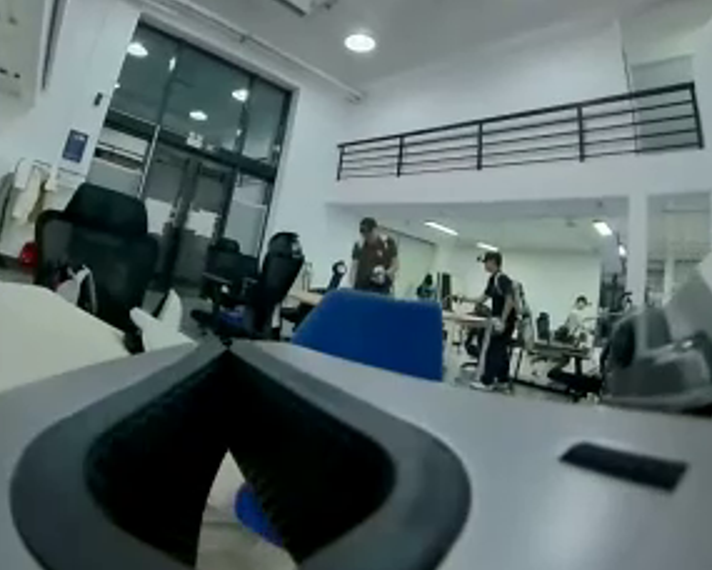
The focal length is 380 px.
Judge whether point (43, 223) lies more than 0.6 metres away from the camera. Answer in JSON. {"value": true}
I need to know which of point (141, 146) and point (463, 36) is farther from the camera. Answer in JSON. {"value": "point (463, 36)"}
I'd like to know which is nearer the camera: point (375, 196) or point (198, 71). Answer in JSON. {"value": "point (198, 71)"}
